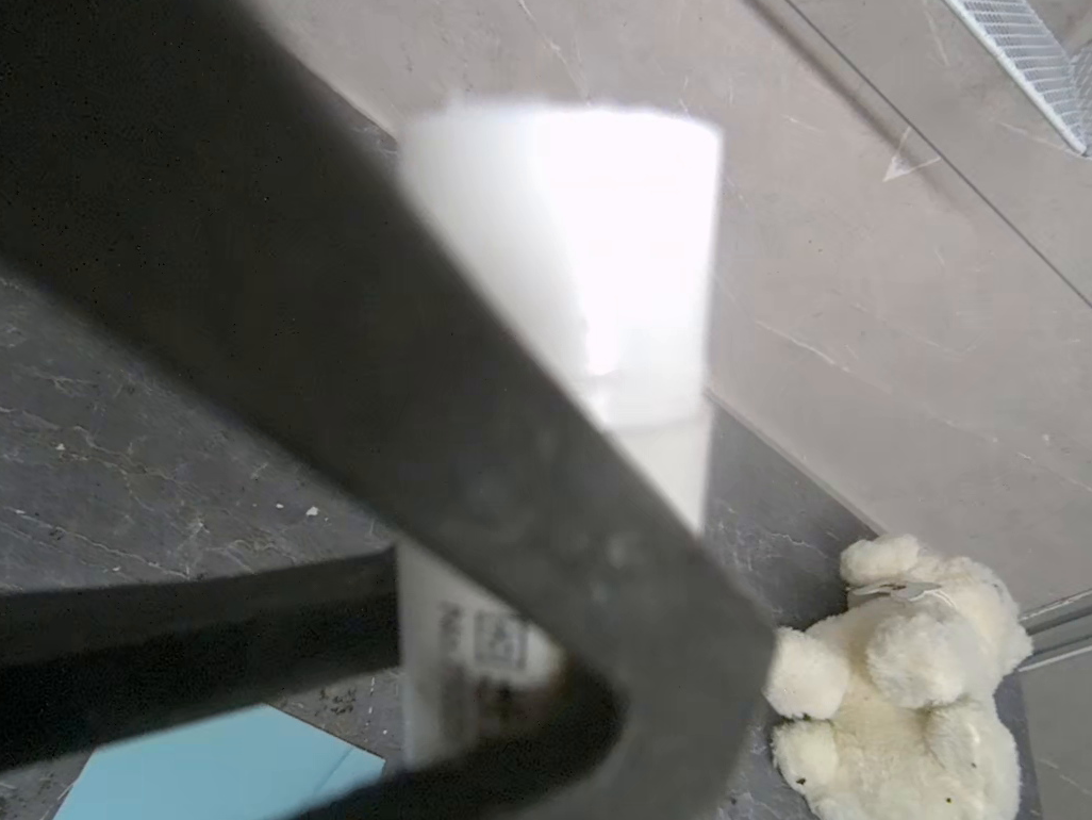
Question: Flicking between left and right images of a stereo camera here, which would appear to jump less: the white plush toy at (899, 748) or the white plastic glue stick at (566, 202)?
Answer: The white plush toy

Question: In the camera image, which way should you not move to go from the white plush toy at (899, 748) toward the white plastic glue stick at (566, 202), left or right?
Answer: Right

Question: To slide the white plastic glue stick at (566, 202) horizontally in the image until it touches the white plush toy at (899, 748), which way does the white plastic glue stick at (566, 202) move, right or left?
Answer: Right

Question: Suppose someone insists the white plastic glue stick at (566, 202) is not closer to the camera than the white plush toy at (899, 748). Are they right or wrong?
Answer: Wrong

